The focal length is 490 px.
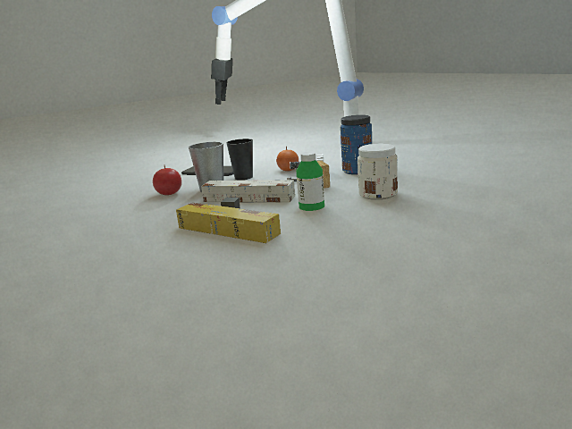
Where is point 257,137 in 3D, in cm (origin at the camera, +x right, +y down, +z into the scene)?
(-10.5, -28.8, 182.3)

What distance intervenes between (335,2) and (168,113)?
1.630 meters

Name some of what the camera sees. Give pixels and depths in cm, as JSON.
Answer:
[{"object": "box", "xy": [230, 222], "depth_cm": 86.7}, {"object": "cup", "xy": [241, 157], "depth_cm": 122.6}, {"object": "jar", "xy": [354, 138], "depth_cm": 117.2}]

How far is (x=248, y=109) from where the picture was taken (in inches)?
104.46

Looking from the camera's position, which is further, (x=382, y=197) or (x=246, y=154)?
(x=246, y=154)

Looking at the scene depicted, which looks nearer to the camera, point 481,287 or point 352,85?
point 481,287

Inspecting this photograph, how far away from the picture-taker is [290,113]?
2.375m

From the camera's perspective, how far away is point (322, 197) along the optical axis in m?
0.981

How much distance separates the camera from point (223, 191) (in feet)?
3.530

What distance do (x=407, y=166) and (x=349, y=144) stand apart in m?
0.169

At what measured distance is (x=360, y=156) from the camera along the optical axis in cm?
100.5

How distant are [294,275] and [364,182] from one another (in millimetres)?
363

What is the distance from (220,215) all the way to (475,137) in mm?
964

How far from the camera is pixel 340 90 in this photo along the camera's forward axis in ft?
4.862

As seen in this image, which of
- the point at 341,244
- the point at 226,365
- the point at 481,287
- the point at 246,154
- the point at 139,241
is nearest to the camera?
the point at 226,365

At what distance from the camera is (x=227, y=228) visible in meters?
0.876

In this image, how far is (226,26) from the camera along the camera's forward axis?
1.656 meters

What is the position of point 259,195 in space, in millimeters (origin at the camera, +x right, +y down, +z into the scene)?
(-57, -41, 1055)
